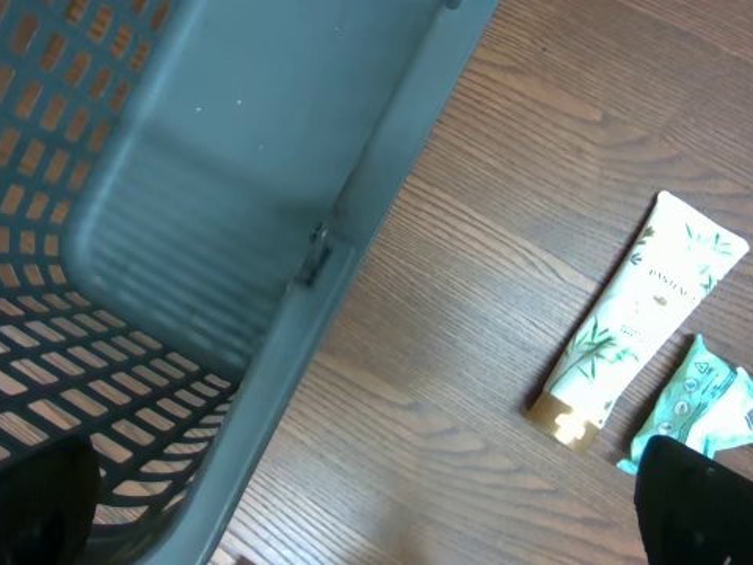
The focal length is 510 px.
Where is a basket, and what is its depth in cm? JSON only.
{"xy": [135, 156], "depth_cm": 46.4}
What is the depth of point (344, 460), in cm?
43.6
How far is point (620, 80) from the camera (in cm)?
41.8
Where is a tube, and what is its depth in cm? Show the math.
Pixel: (687, 251)
Endpoints: (563, 444), (705, 218)
Apparent span = sqrt((705 - 563)**2 + (444 - 218)**2) = 267 px
True span ~ 21.2 cm
Distance = focal length * true span / apparent span = 510 * 21.2 / 267 = 40.5 cm
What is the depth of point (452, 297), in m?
0.429
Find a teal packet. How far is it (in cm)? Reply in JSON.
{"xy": [719, 410], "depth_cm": 36.6}
